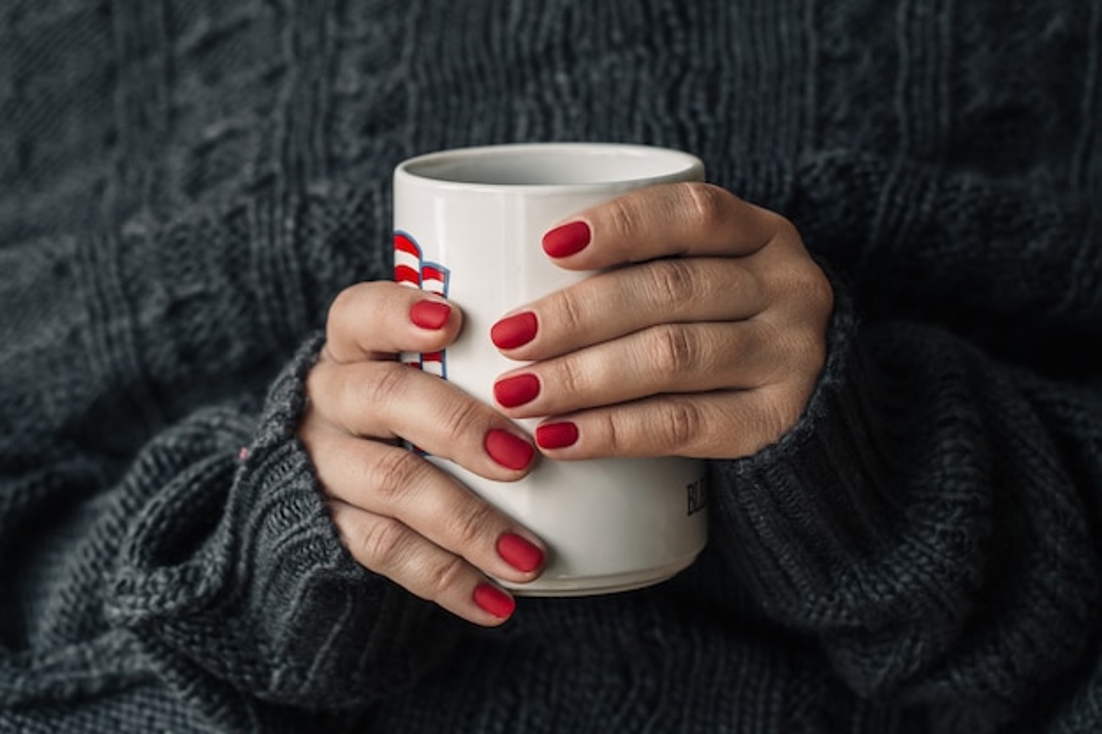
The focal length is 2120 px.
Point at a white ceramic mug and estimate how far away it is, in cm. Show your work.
Location: (504, 273)
Edges: (479, 150), (620, 590)
Size in pixels = √((620 − 479)² + (590 − 150)²) = 462 px
True size ≈ 12.0 cm
Depth = focal length × true size ÷ size in pixels = 2120 × 12.0 ÷ 462 = 55.1 cm
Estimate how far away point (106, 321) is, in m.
0.71
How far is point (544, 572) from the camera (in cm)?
55.3
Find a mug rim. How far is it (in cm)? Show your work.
Location: (472, 154)
Edges: (395, 171), (701, 161)
Size in pixels = √((701 − 395)² + (171 − 161)²) = 306 px
True size ≈ 8.4 cm
Depth = focal length × true size ÷ size in pixels = 2120 × 8.4 ÷ 306 = 58.2 cm
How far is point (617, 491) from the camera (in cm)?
55.2
